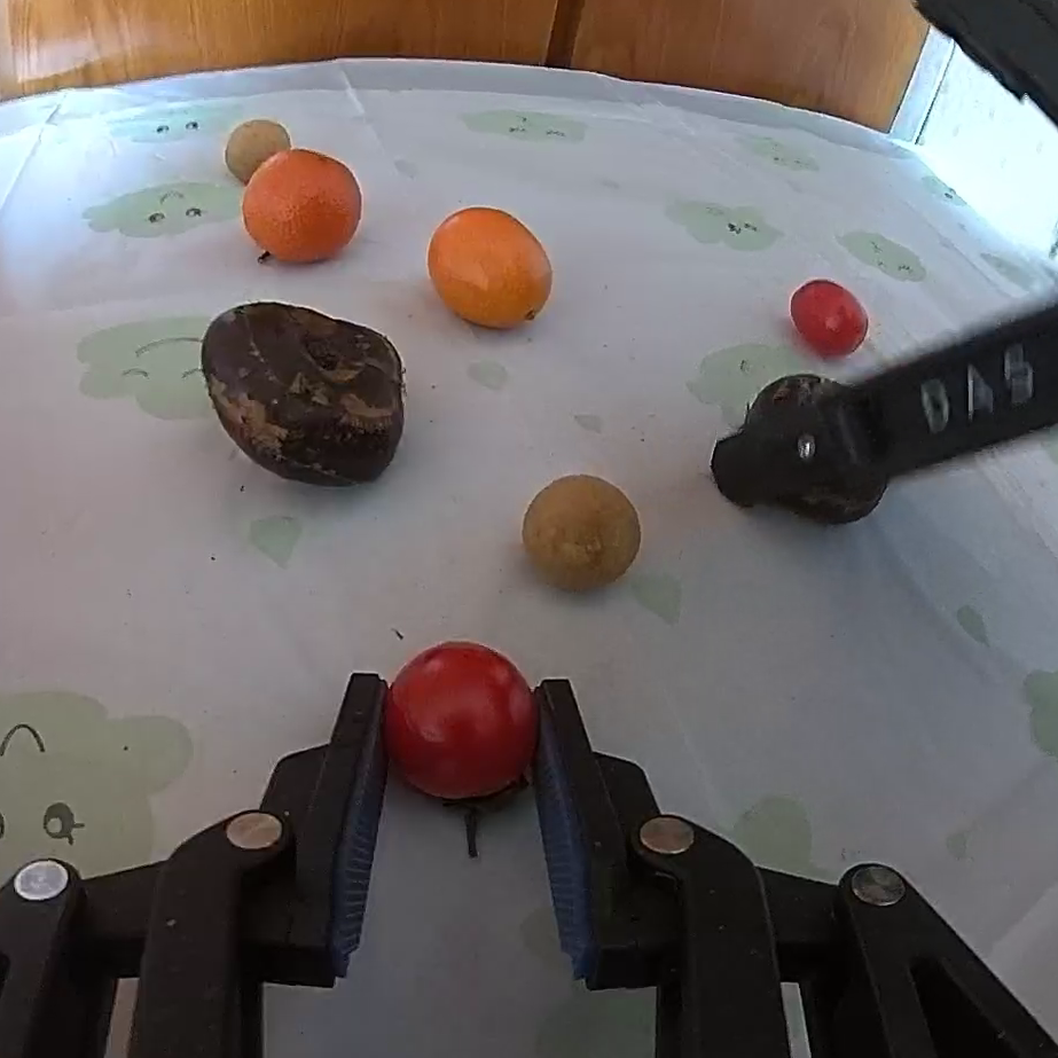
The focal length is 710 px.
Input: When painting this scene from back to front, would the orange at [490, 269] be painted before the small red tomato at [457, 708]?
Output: yes
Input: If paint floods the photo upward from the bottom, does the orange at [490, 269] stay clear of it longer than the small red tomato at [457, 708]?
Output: yes
